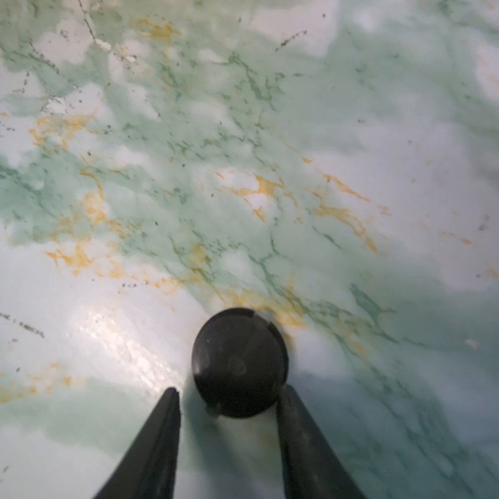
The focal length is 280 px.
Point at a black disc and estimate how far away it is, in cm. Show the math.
Position in the image: (240, 356)
Edge pixels: (192, 363), (288, 363)
Span in the image = 288 - 192 = 96 px
Actual span ≈ 3.3 cm
Depth = focal length · actual span / span in the image = 280 · 3.3 / 96 = 9.6 cm
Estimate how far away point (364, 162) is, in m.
0.110
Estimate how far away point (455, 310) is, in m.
0.097
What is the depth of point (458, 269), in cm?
9.9
